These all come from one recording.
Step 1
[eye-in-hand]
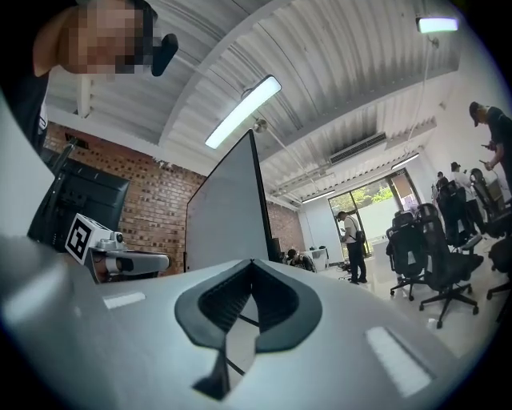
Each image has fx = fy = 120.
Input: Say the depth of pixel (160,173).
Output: Roughly 1.32 m.
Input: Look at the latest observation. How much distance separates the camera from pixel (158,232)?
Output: Roughly 1.13 m.
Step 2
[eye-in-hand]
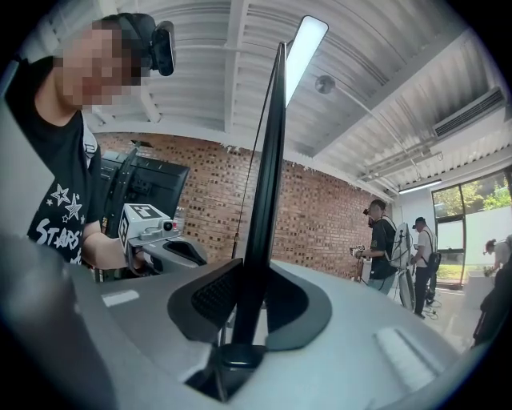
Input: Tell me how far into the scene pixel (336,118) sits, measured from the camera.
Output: Roughly 1.25 m.
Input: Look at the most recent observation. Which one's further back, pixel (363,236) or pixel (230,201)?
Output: Pixel (363,236).
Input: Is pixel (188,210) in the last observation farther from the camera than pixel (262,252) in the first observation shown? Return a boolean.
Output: True
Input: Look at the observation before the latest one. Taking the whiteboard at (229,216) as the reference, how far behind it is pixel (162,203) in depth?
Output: Roughly 0.70 m.
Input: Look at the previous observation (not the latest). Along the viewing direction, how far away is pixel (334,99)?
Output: Roughly 1.19 m.
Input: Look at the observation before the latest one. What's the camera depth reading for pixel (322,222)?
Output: Roughly 3.85 m.
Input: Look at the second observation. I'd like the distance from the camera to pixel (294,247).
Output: Roughly 1.65 m.
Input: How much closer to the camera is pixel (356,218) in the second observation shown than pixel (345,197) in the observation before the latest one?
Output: 1.52 m.
